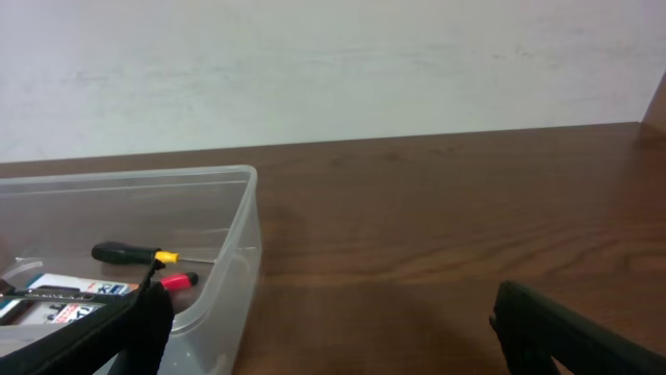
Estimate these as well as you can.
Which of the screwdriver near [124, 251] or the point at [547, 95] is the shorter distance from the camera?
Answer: The screwdriver near [124, 251]
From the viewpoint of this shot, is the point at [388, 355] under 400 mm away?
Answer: Yes
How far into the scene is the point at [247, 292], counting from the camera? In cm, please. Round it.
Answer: 31 cm
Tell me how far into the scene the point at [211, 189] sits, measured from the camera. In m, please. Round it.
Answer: 0.34 m
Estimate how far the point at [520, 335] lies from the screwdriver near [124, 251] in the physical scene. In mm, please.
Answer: 385 mm
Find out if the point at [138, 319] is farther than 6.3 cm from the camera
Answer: Yes
